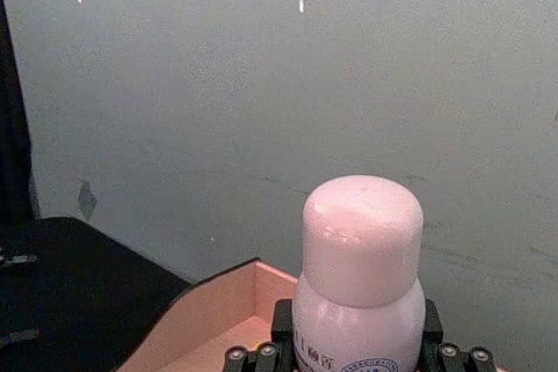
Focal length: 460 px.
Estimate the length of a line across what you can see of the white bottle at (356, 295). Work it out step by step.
Real size ≈ 3.8 cm
Edge pixels: (296, 295), (422, 295)
Size in pixels = 422 − 296 = 126 px
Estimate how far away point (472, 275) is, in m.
0.380
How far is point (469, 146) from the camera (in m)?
0.359
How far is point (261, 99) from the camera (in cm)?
48.6
